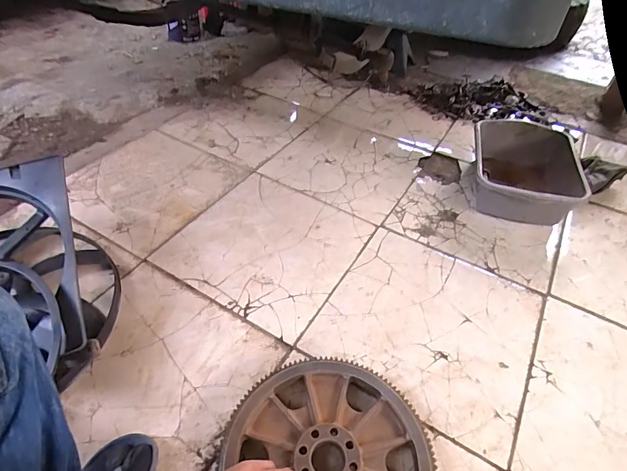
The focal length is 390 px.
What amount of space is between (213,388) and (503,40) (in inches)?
28.12

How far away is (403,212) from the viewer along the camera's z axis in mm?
1042

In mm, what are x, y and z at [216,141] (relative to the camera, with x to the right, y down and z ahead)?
(-313, -303, 1258)

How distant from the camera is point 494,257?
36.40 inches

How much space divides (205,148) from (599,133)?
1312mm

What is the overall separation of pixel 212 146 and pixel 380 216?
594 mm

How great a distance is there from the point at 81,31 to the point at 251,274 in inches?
57.42

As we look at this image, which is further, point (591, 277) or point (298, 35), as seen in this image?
point (591, 277)

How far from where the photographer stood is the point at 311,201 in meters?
1.069

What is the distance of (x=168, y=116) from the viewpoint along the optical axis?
1301 mm

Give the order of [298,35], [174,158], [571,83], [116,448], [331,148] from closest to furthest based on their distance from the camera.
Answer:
1. [116,448]
2. [298,35]
3. [174,158]
4. [331,148]
5. [571,83]

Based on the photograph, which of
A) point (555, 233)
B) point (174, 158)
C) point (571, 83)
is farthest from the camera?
point (571, 83)

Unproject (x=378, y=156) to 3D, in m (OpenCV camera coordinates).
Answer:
(0.202, -0.243, 1.203)

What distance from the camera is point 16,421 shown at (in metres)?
0.328

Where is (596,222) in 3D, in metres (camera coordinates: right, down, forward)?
(0.726, -0.033, 0.998)

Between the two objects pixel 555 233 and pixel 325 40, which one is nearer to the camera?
pixel 325 40

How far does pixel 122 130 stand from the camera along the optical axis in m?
1.248

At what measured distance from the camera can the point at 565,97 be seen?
1459mm

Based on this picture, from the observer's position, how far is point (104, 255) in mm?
869

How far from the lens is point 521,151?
45.58 inches

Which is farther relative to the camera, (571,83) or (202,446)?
(571,83)

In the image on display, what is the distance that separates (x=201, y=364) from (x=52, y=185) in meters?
0.461

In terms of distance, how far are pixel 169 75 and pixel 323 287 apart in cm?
112.4
